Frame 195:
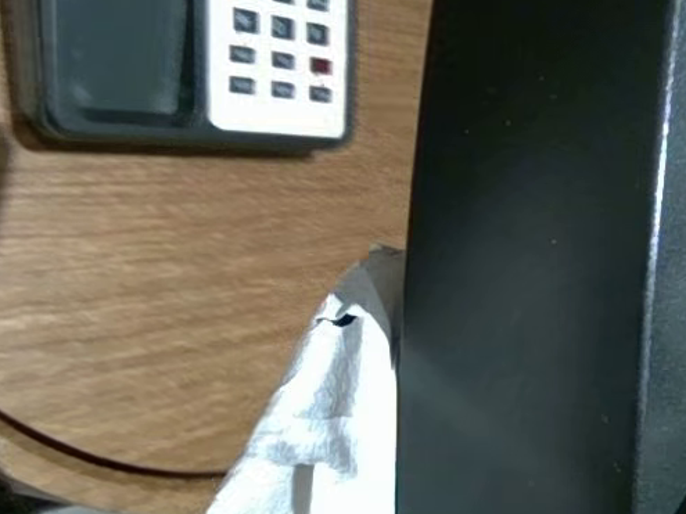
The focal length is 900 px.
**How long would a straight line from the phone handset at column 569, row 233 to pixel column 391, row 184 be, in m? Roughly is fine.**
0.43 m

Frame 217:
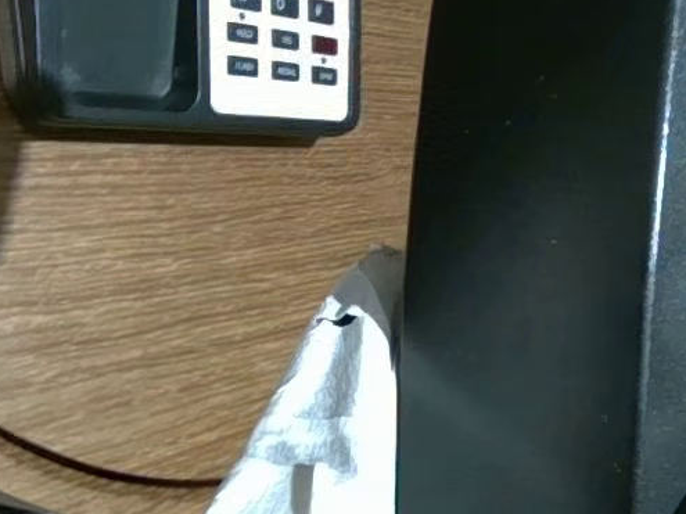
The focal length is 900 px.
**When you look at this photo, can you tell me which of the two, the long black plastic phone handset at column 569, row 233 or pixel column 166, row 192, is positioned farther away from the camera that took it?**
pixel column 166, row 192

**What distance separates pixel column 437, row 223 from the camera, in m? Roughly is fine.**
0.09 m

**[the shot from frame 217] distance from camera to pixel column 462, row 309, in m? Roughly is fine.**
0.09 m

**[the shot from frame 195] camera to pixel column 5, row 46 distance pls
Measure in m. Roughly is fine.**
0.36 m

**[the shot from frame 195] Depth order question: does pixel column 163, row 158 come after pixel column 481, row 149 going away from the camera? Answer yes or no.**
yes

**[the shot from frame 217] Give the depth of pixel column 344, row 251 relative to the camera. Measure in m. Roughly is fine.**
0.48 m

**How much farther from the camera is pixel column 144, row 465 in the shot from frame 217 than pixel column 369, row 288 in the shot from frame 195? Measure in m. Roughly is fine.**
0.26 m

